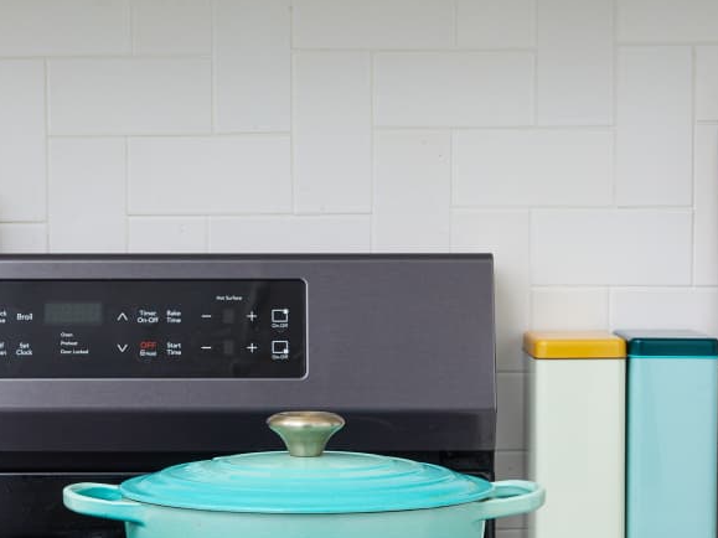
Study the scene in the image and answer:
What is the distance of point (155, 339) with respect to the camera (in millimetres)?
1684

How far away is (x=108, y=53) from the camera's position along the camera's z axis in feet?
5.91

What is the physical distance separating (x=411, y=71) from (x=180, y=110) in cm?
25

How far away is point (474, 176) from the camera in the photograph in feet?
6.03

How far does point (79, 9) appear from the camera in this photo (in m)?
1.80

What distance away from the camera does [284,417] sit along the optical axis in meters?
1.36

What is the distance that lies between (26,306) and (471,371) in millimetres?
445

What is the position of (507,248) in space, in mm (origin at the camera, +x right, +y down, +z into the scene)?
(157, -21, 1839)

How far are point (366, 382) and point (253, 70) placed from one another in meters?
0.37

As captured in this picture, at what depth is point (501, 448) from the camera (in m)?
1.83

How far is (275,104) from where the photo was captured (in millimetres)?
1818

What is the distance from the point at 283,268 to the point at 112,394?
211mm

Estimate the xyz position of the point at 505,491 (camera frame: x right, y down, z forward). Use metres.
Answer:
(0.12, 0.19, 1.45)

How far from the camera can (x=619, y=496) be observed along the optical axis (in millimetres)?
1729

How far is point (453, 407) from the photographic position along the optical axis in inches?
66.6

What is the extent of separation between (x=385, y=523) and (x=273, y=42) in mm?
686

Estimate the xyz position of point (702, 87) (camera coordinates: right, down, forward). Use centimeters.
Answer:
(36, -19, 186)

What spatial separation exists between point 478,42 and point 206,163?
31 centimetres
